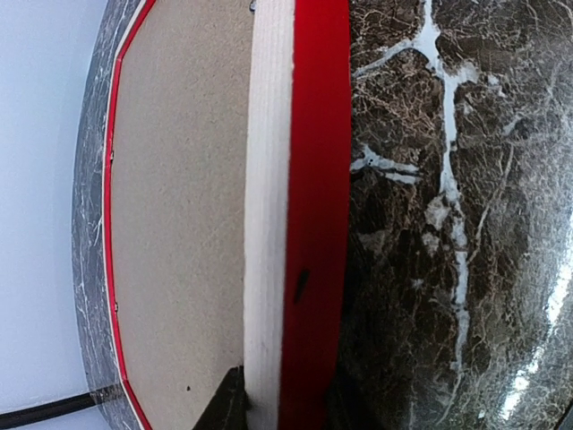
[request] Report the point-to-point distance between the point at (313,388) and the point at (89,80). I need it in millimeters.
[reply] 606 millimeters.
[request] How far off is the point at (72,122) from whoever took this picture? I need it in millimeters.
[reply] 493 millimeters.
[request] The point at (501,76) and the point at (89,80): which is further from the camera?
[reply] The point at (89,80).
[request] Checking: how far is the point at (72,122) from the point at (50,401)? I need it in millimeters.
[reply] 684 millimeters.
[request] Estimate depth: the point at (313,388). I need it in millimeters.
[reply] 74 millimeters.
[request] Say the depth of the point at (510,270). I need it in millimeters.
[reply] 103 millimeters.
